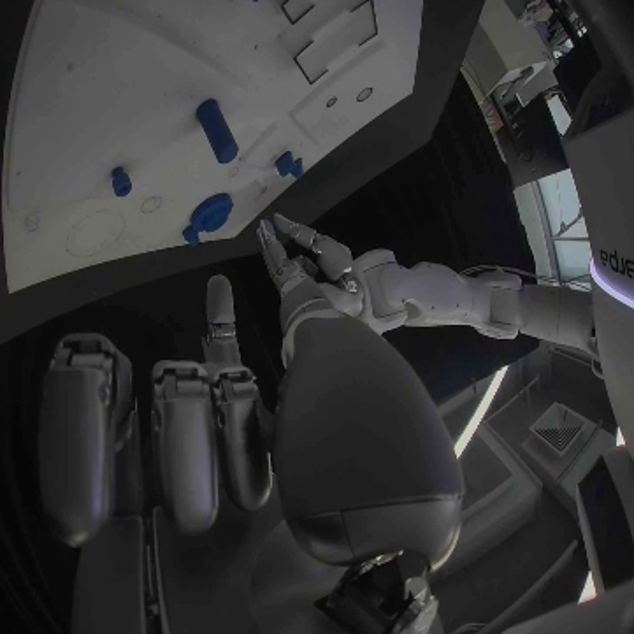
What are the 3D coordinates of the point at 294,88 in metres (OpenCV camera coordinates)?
(-0.013, -0.168, 0.181)

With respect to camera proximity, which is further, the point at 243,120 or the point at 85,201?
the point at 243,120

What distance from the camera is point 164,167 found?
0.153m

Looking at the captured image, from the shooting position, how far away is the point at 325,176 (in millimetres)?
446

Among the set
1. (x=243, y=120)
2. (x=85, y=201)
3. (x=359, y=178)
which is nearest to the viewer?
(x=85, y=201)

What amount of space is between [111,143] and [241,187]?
0.203 metres

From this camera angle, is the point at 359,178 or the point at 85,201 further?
the point at 359,178

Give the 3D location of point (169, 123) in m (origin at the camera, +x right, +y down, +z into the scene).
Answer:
(-0.092, -0.107, 0.118)

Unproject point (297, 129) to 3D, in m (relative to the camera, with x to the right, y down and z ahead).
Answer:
(-0.016, -0.172, 0.240)

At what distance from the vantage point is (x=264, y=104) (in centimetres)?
17.7

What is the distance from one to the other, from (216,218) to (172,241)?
0.071 m

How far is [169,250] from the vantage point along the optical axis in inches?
12.09

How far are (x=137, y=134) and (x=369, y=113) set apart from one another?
0.303 metres

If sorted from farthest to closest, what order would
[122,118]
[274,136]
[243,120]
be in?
[274,136] > [243,120] > [122,118]

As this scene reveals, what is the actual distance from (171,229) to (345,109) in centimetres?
24.8

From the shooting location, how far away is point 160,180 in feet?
0.535

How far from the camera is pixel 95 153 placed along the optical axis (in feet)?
0.289

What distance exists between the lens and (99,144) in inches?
3.39

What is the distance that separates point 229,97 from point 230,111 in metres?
0.016

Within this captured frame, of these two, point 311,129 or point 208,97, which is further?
point 311,129

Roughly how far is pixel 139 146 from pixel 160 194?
0.076 meters

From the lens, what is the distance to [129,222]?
0.180 meters

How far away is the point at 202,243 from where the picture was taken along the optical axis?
14.64 inches
